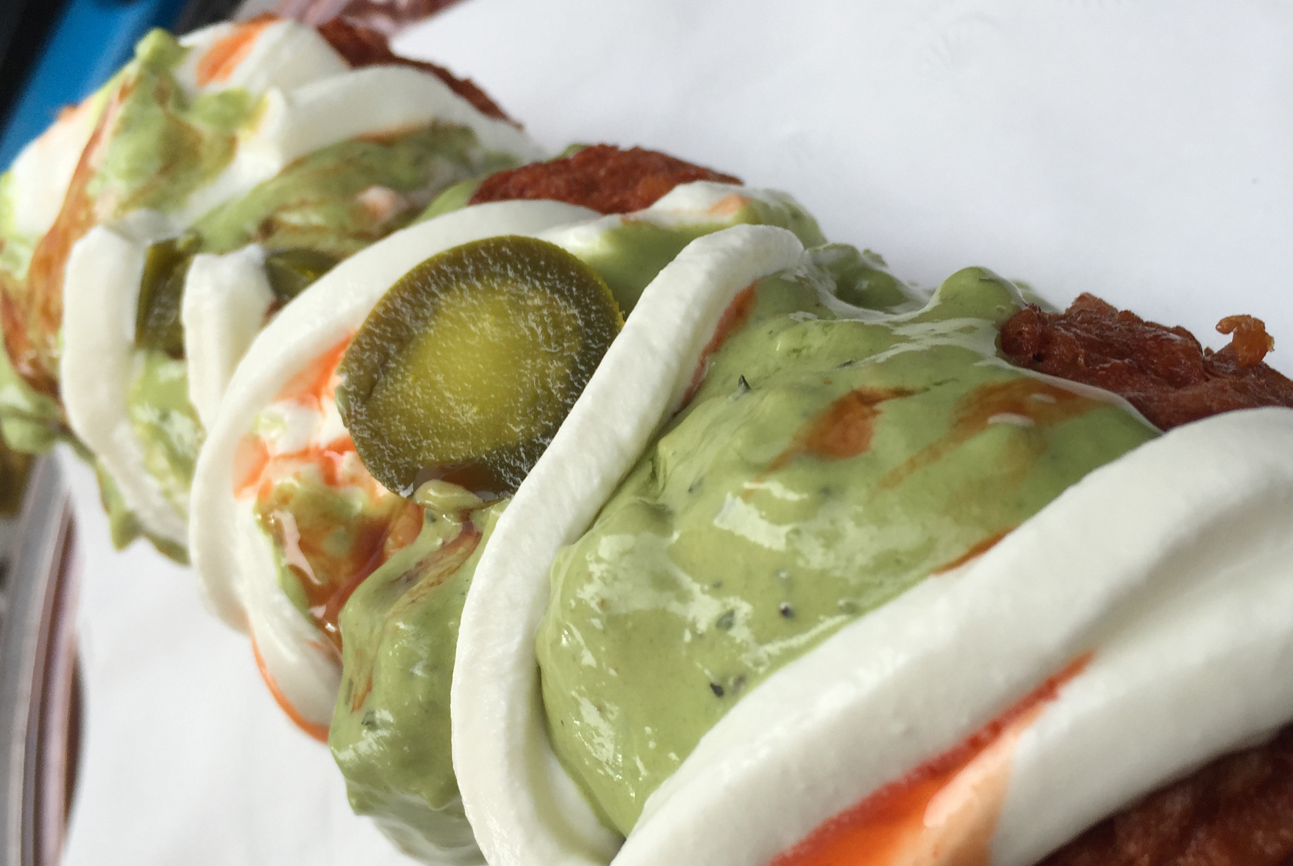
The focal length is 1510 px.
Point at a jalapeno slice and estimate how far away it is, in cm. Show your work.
Pixel: (474, 363)
Endpoints: (362, 459), (590, 267)
Size in pixels = sqrt((590 - 362)^2 + (459 - 267)^2) = 298 px
Real size ≈ 2.5 cm
Distance from the camera = focal length * real size / size in pixels = 1510 * 2.5 / 298 = 12.7 cm
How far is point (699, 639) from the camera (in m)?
0.107
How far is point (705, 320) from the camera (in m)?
0.121
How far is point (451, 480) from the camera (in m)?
0.130
